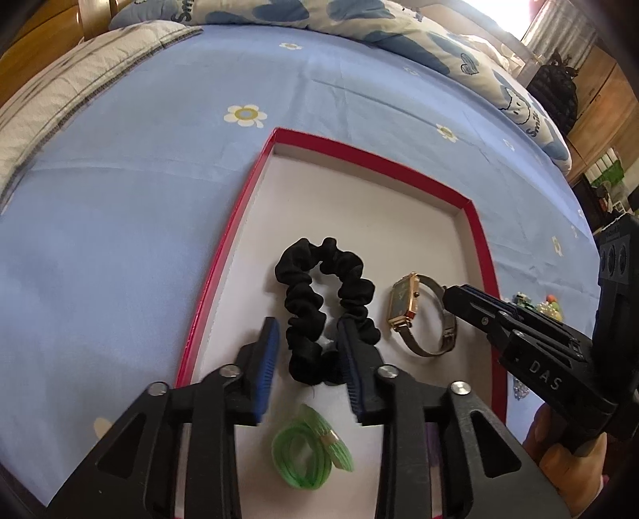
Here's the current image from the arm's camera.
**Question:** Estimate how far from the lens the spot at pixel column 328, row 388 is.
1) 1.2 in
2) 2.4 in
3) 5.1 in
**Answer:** 3)

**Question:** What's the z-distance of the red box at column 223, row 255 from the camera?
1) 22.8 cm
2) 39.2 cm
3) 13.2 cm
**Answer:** 3)

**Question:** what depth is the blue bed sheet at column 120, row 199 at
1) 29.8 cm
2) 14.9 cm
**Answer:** 2)

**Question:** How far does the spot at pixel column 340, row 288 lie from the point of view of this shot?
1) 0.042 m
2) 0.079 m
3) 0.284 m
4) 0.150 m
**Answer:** 4)

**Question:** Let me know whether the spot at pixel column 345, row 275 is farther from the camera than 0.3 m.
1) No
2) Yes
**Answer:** 1)

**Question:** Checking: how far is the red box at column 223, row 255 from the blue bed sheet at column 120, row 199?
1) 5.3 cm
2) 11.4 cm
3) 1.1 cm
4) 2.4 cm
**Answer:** 2)

